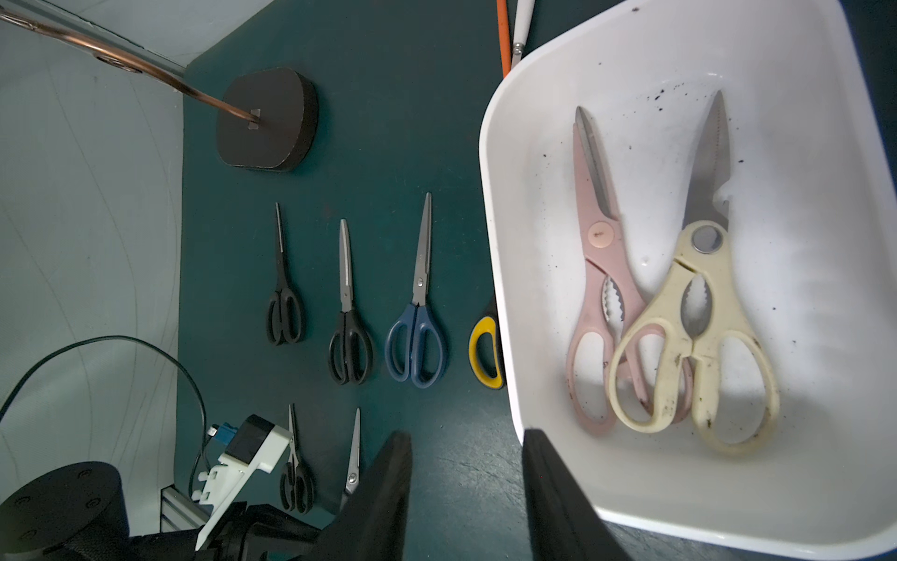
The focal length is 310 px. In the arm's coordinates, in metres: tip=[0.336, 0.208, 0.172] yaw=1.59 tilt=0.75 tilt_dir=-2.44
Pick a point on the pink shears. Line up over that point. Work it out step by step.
Pink shears: at (599, 253)
Going straight down, the gripper lands at: (569, 371)
Error right in the picture: about 0.023 m
Error up in the picture: about 0.078 m
Picture right, in the arm's axes = (cos(yaw), sin(yaw)) = (cos(1.59), sin(1.59)) = (-0.019, 1.000)
Picture up, in the arm's axes = (-sin(yaw), cos(yaw)) = (-1.000, -0.019)
Move = error right * picture right + error up * picture up = 0.023 * (-0.019, 1.000) + 0.078 * (-1.000, -0.019) = (-0.078, 0.022) m
New position = tip + move = (0.336, 0.208) + (-0.078, 0.022) = (0.258, 0.230) m
Distance to move = sqrt((-0.078)^2 + 0.022^2) = 0.081 m
Lined up to begin with (within 0.02 m)? 0.081 >= 0.02, so no
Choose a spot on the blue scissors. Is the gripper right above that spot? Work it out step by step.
Blue scissors: at (416, 334)
Going straight down, the gripper lands at: (569, 371)
Error right in the picture: about -0.135 m
Error up in the picture: about 0.018 m
Picture right, in the arm's axes = (cos(yaw), sin(yaw)) = (cos(1.59), sin(1.59)) = (-0.019, 1.000)
Picture up, in the arm's axes = (-sin(yaw), cos(yaw)) = (-1.000, -0.019)
Move = error right * picture right + error up * picture up = -0.135 * (-0.019, 1.000) + 0.018 * (-1.000, -0.019) = (-0.015, -0.135) m
New position = tip + move = (0.336, 0.208) + (-0.015, -0.135) = (0.321, 0.073) m
Distance to move = sqrt((-0.015)^2 + (-0.135)^2) = 0.136 m
Lined up (within 0.02 m)? 0.136 >= 0.02, so no
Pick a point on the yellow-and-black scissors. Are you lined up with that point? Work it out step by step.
Yellow-and-black scissors: at (485, 352)
Going straight down, the gripper lands at: (569, 371)
Error right in the picture: about -0.069 m
Error up in the picture: about 0.006 m
Picture right, in the arm's axes = (cos(yaw), sin(yaw)) = (cos(1.59), sin(1.59)) = (-0.019, 1.000)
Picture up, in the arm's axes = (-sin(yaw), cos(yaw)) = (-1.000, -0.019)
Move = error right * picture right + error up * picture up = -0.069 * (-0.019, 1.000) + 0.006 * (-1.000, -0.019) = (-0.005, -0.069) m
New position = tip + move = (0.336, 0.208) + (-0.005, -0.069) = (0.331, 0.139) m
Distance to move = sqrt((-0.005)^2 + (-0.069)^2) = 0.069 m
Lined up (within 0.02 m)? 0.069 >= 0.02, so no
